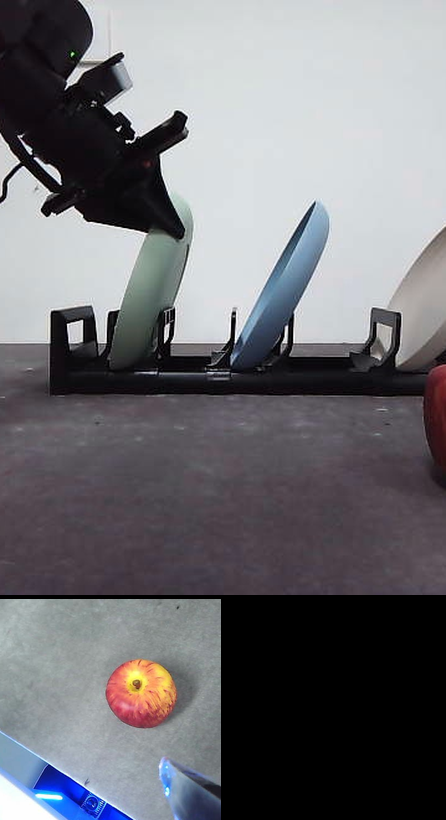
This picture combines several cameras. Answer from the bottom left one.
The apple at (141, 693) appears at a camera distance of 24 centimeters.
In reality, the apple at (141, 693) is 7 centimeters wide.
